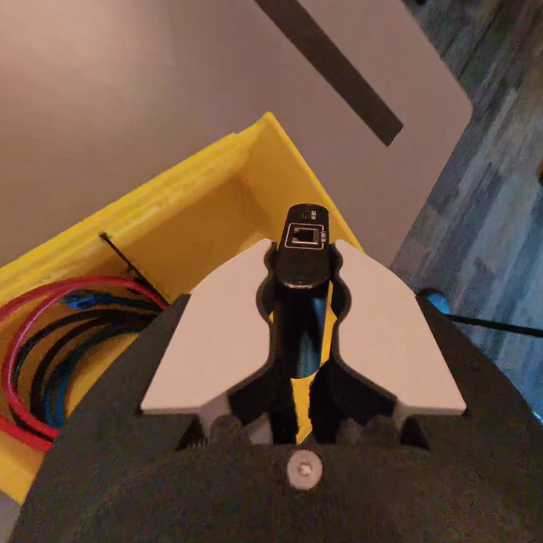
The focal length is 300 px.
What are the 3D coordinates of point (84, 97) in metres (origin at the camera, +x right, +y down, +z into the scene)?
(-0.157, -0.150, 0.274)

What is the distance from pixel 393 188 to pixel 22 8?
1.314 feet

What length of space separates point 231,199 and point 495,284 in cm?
176.9

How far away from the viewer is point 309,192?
0.244m

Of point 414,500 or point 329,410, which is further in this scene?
point 329,410

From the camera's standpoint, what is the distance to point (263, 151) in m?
0.255

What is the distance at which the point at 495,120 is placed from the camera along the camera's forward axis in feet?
4.950

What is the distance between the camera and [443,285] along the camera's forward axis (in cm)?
139.3

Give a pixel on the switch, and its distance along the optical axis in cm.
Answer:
[303, 253], 12.4 cm

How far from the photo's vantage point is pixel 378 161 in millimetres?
381

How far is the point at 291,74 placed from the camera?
13.28 inches

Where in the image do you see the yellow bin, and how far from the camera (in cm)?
[194,214], 30.2 cm

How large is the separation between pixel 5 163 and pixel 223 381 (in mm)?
291

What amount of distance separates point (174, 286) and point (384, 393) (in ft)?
0.852

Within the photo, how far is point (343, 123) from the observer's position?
362mm

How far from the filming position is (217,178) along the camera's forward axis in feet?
0.939

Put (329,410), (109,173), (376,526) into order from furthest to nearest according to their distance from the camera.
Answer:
1. (109,173)
2. (329,410)
3. (376,526)

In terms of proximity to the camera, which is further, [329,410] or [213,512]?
[329,410]

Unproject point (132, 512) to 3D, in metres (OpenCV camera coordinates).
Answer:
(-0.020, 0.036, 0.049)
